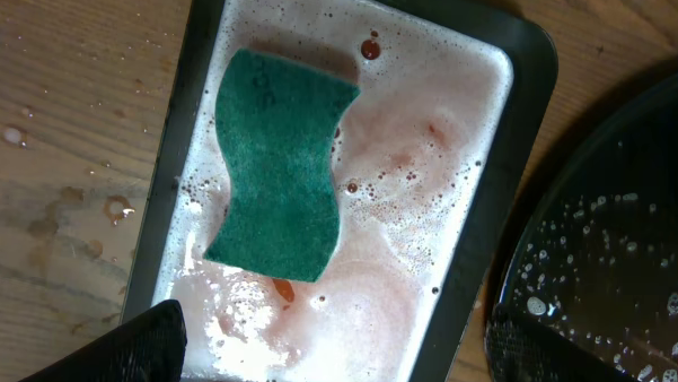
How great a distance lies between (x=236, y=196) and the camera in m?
0.21

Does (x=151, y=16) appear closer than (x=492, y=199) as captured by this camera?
Yes

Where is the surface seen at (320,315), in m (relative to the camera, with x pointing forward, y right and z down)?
(0.240, -0.012, 0.082)

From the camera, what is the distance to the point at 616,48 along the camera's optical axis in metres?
0.24

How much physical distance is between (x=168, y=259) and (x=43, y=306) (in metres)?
0.08

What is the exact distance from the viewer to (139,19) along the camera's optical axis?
7.72 inches

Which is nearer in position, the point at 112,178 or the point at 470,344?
the point at 112,178

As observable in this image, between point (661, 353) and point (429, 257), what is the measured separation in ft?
0.69

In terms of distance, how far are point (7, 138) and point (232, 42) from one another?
0.13 metres

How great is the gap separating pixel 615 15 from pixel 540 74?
6.7 cm

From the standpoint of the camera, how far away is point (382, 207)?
0.23 m

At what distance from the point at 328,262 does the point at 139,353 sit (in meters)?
0.16

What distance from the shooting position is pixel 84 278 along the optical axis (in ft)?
0.71

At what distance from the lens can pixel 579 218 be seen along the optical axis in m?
0.25

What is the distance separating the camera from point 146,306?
22.1 centimetres

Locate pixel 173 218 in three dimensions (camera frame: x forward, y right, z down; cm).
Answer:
(21.5, -9.8, 1.6)

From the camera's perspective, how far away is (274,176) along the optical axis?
0.21m

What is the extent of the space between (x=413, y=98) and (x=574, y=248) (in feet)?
0.52

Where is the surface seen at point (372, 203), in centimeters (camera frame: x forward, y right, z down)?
(23.1, 2.1, 0.8)

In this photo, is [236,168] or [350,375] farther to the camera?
[350,375]

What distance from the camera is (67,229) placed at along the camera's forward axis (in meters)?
0.21
